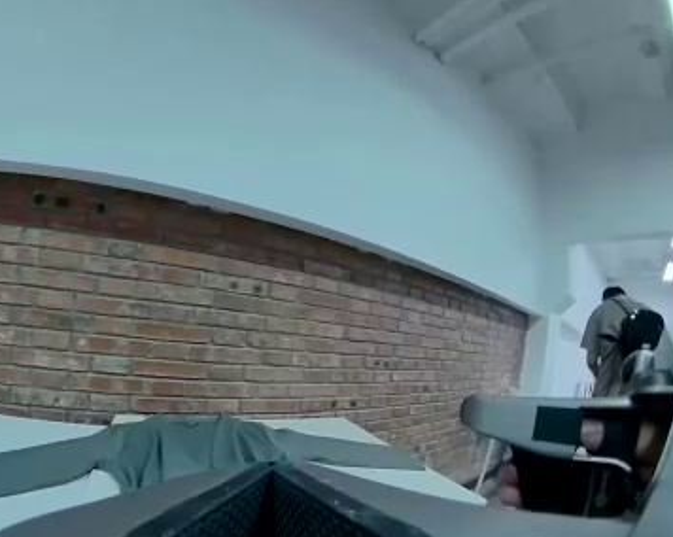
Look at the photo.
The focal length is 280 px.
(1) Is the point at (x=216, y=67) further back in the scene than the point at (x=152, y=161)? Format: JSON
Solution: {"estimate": true}
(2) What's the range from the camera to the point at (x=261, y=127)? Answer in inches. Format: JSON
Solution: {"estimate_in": 34.2}
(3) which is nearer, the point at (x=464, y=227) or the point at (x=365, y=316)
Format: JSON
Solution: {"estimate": "point at (x=365, y=316)"}
